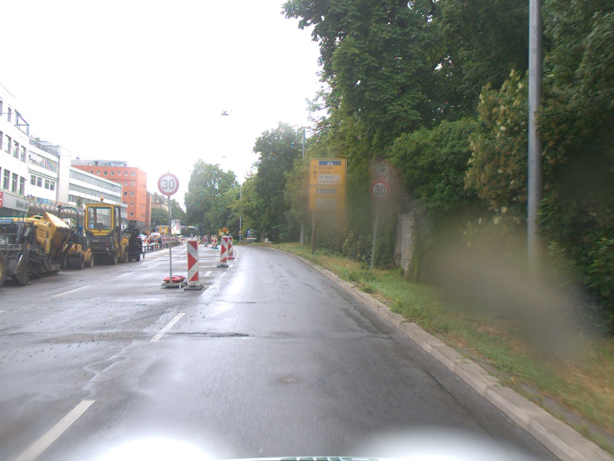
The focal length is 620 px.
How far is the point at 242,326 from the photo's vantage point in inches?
392

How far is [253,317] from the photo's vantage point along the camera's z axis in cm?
1104

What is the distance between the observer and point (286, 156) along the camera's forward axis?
7323 centimetres

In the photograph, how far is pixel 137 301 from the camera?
1348cm

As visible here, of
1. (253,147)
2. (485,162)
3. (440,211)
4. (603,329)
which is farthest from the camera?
(253,147)

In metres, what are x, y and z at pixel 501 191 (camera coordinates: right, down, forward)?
(4.38, -0.85, 14.02)

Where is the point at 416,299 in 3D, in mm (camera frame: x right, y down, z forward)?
(2221, 1326, 12560)

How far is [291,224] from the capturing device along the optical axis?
74212 mm

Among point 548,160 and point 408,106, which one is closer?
point 548,160

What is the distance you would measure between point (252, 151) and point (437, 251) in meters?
55.3

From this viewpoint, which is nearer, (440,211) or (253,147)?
(440,211)

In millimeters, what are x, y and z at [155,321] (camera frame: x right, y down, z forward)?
(-2531, 1451, 10308)

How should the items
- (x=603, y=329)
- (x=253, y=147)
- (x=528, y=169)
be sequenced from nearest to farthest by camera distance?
(x=603, y=329) < (x=528, y=169) < (x=253, y=147)

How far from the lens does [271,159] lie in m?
70.2

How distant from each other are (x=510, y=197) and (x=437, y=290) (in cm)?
303

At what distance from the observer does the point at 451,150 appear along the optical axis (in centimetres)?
1619

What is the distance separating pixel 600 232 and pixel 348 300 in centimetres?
557

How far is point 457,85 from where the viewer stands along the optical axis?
2281cm

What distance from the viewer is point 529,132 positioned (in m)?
13.5

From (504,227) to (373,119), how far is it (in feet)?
46.3

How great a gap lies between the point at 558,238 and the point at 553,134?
2.11m

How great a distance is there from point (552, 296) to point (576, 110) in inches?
150

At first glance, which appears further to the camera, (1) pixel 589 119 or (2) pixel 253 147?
(2) pixel 253 147
